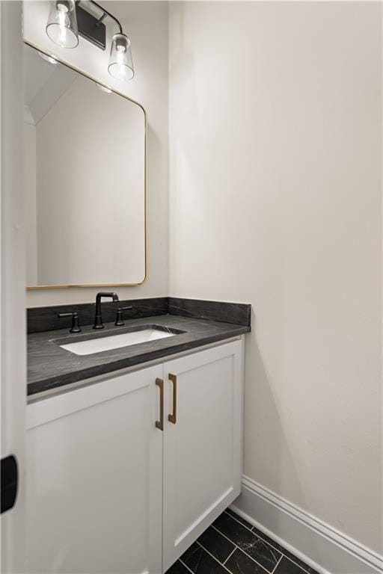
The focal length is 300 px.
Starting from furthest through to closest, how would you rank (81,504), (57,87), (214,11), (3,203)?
1. (214,11)
2. (57,87)
3. (81,504)
4. (3,203)

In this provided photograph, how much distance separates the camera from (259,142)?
55.3 inches

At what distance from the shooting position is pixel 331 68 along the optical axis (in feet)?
3.87

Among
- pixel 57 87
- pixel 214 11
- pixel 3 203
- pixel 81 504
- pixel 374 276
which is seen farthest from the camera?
pixel 214 11

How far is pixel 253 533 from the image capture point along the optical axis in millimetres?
1366

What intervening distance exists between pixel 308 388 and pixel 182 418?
54 cm

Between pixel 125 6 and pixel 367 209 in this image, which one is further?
pixel 125 6

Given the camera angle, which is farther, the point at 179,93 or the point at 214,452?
the point at 179,93

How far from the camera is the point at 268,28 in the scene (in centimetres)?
136

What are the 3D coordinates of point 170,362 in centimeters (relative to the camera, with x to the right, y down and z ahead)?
(-7, 27, 108)

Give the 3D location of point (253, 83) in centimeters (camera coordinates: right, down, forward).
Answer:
(29, -96, 142)

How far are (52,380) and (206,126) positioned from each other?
1.45m

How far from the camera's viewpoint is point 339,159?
3.82 feet

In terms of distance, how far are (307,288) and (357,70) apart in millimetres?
823

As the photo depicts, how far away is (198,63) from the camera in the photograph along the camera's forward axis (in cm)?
166

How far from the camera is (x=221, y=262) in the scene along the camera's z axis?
1.57 m

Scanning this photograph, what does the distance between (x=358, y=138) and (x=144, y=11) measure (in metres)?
1.42

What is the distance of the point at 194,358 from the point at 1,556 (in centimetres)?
84

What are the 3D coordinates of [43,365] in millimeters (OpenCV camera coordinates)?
(-422, 222, 863)

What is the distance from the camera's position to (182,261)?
1.77 metres

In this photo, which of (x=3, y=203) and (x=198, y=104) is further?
(x=198, y=104)

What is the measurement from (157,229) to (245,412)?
3.64ft

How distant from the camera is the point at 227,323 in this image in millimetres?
1509
